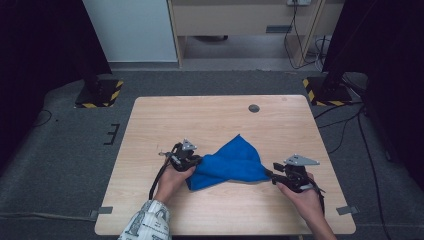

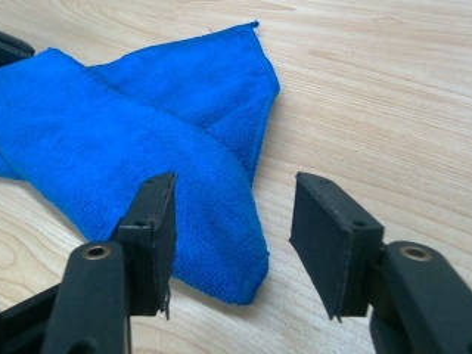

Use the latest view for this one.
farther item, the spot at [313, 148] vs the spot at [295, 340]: The spot at [313, 148].
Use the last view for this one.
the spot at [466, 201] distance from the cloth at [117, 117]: 19.2 cm.
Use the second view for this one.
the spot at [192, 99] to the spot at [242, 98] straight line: 3.4 cm.
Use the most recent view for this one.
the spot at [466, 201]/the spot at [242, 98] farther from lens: The spot at [242, 98].
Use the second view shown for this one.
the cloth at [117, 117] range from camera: 19.2 cm.
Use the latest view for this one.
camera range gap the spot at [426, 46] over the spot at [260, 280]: 9.4 cm.
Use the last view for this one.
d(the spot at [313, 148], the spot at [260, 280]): 8.5 cm.
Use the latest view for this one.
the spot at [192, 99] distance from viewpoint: 21.3 cm.
